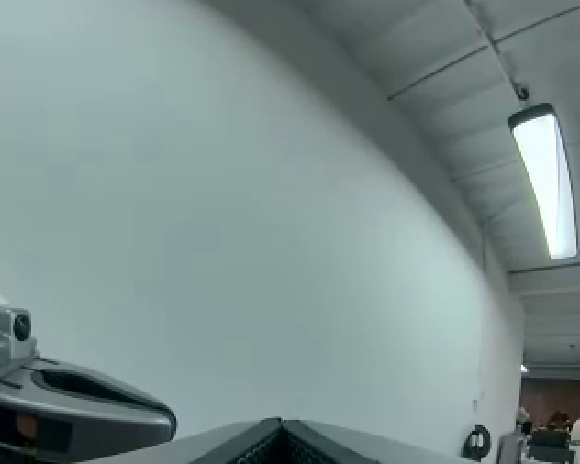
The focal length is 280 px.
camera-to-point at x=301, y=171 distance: 32 inches.
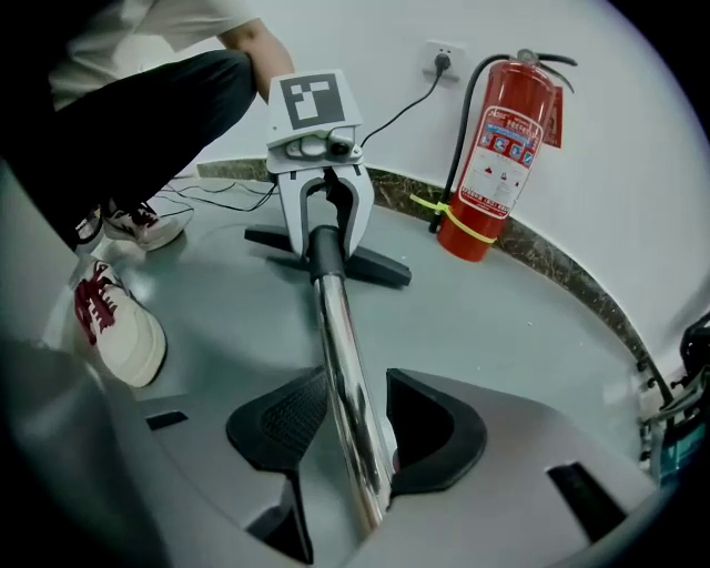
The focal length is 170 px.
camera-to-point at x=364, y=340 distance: 8 inches.
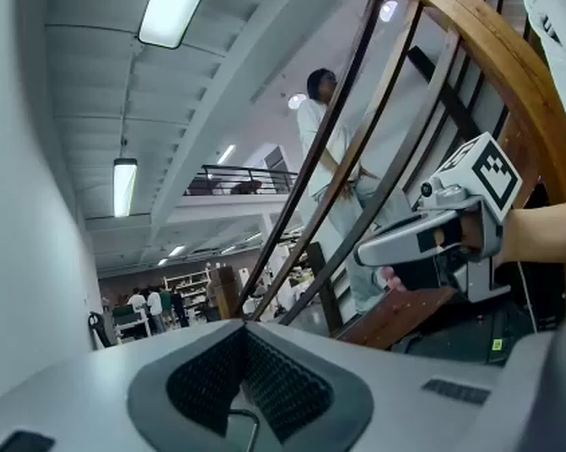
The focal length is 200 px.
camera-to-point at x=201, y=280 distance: 230 inches.
